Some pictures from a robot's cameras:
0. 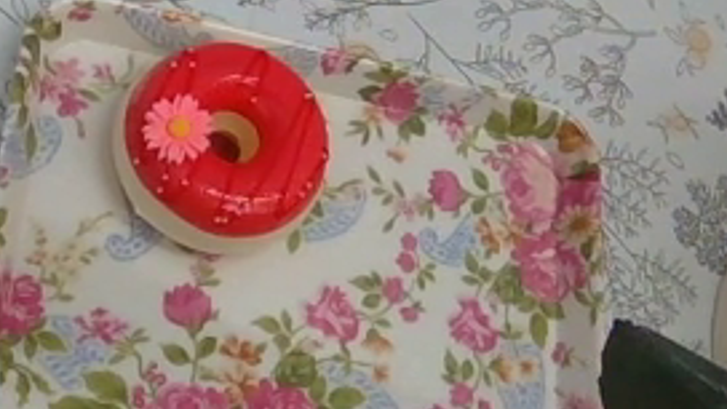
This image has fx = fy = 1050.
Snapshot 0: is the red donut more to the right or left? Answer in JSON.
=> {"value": "left"}
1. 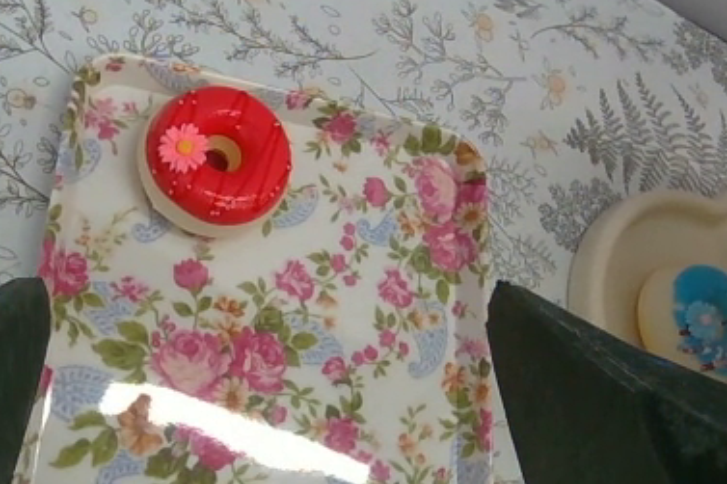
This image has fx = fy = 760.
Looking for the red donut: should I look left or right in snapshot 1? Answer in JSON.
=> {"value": "left"}
